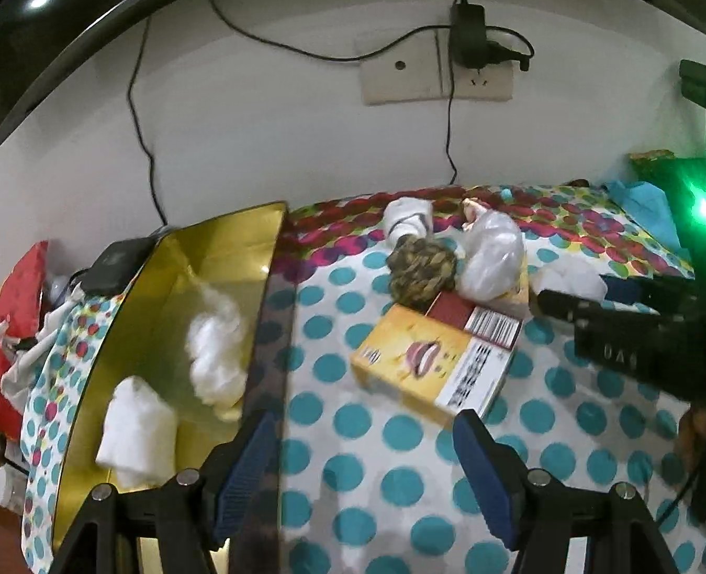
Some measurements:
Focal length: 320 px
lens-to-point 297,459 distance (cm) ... 17.5
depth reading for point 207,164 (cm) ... 35.8
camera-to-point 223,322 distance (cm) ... 21.2
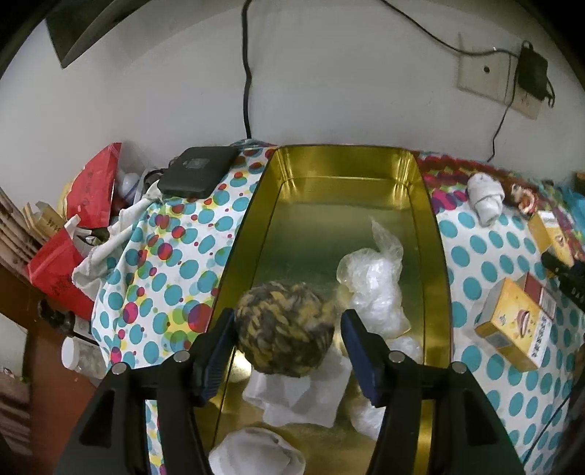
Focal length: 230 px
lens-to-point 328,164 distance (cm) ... 23.7
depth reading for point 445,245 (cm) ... 18.8
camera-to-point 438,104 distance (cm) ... 20.1
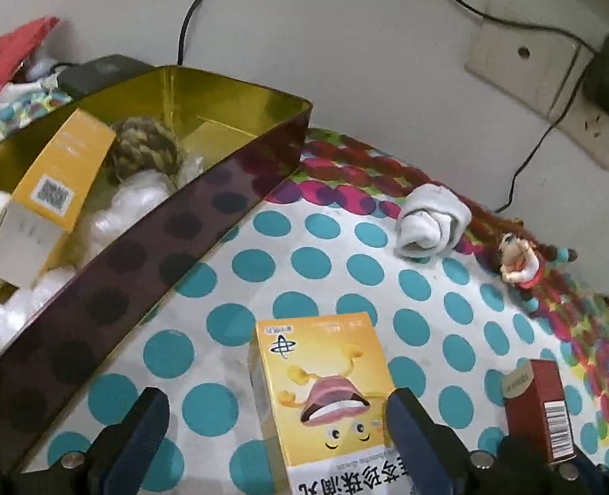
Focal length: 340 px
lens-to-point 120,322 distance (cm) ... 12.8
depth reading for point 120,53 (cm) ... 37.4
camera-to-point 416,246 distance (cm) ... 21.1
